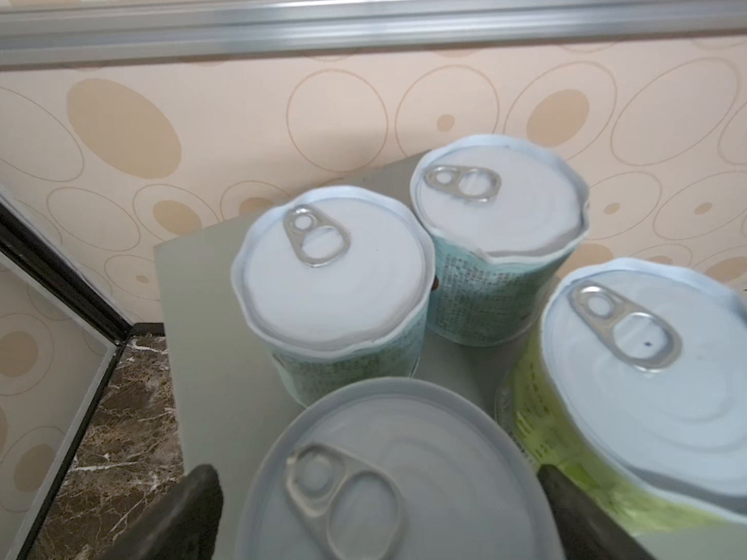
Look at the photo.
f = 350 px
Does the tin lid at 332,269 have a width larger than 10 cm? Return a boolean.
False
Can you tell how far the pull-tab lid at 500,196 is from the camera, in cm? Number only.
14.6
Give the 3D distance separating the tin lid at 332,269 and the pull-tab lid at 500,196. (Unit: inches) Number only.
3.0
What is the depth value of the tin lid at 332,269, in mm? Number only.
129
